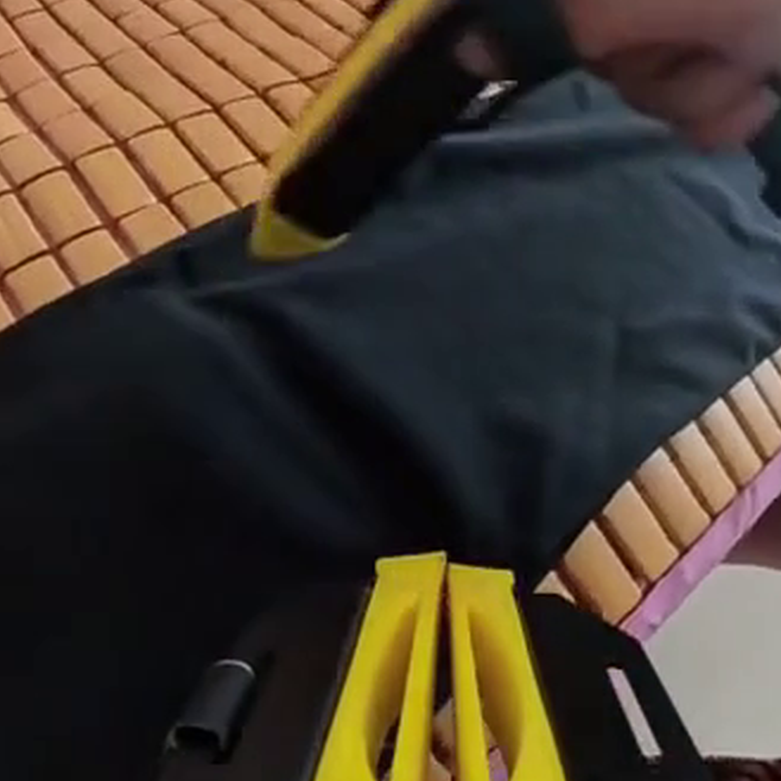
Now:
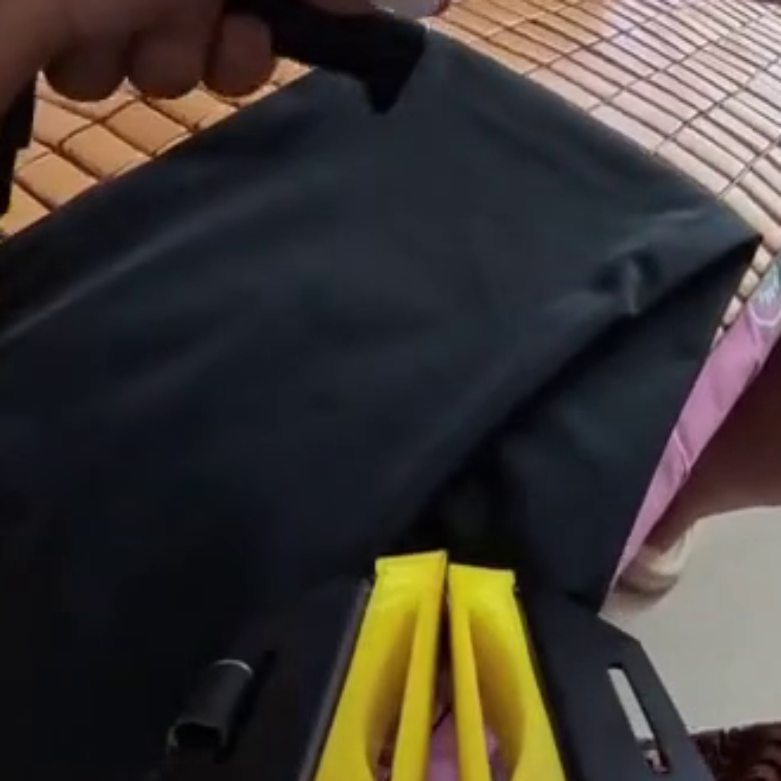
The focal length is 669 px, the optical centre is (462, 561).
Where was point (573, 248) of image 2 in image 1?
[702, 328]
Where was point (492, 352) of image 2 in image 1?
[630, 407]
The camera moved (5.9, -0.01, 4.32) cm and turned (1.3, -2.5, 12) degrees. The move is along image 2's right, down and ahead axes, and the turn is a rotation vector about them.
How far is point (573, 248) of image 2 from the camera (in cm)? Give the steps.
Match in image 1: (702, 328)
Lens distortion: too large to triangulate
Estimated depth: about 25.8 cm
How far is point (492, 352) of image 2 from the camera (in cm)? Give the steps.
Match in image 1: (630, 407)
Lens distortion: small
With the camera's turn undone = (630, 407) rotated by (-1.3, 2.5, -12) degrees = (626, 387)
Shift in x = 626 - 492 = 134 px
Pixels from centre = 626 - 462 = 164 px
Depth = (focal length * move right - pixels from centre * move ahead) / shift = (669 * 5.9 - 164 * 4.32) / 134 = (3947.1 - 708.48) / 134 = 3238.62 / 134 = 24.2 cm
